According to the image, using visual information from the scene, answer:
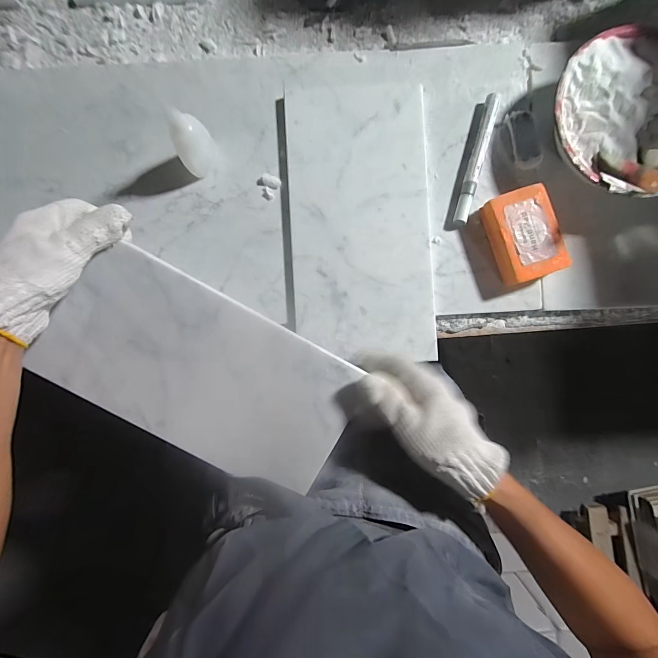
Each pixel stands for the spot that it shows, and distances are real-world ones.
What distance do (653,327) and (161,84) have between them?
1563mm

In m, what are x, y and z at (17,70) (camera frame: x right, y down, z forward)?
(-0.360, -0.298, 0.379)

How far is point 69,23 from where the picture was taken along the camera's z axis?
0.386 m

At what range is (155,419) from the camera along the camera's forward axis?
316 mm

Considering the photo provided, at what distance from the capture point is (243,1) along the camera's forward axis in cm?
38.8

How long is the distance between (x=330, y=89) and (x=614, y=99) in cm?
28.9

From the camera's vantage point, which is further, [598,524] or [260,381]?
[598,524]

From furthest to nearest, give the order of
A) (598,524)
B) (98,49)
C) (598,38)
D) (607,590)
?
(598,524)
(98,49)
(598,38)
(607,590)

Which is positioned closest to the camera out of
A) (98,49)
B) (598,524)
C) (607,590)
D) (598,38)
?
(607,590)

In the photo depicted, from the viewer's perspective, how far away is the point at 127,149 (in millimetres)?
369

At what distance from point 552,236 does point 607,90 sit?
0.151 metres

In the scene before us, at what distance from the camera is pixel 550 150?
0.366 metres

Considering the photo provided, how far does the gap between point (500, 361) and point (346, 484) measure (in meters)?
1.126

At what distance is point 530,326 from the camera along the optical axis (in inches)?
15.12

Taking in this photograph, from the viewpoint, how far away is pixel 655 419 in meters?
1.189

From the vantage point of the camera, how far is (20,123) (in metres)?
0.378

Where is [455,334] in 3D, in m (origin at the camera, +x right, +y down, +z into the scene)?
(0.148, 0.006, 0.383)

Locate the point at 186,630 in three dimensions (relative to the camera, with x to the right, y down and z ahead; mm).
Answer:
(-79, 169, 184)

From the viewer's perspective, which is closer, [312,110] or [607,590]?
[607,590]

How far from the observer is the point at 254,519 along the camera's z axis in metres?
0.307

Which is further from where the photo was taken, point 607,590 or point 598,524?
point 598,524

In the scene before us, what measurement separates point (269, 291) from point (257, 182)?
0.409 ft

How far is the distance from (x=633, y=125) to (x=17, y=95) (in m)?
0.668
